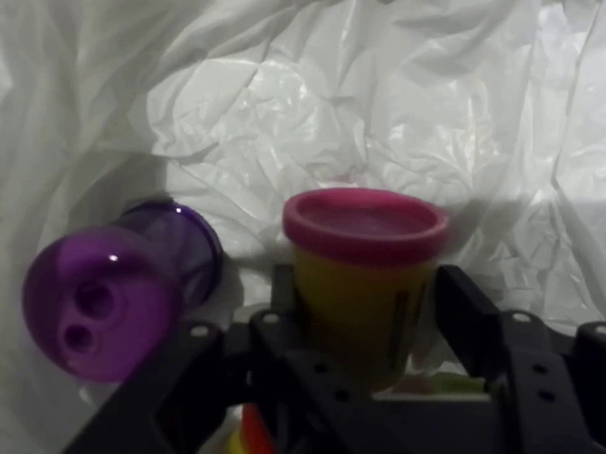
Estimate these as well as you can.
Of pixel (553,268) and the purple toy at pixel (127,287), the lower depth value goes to the purple toy at pixel (127,287).
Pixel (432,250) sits 13.8 cm from the camera.
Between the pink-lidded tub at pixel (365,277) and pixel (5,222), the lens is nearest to pixel (5,222).
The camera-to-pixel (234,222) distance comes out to 17.4 cm.
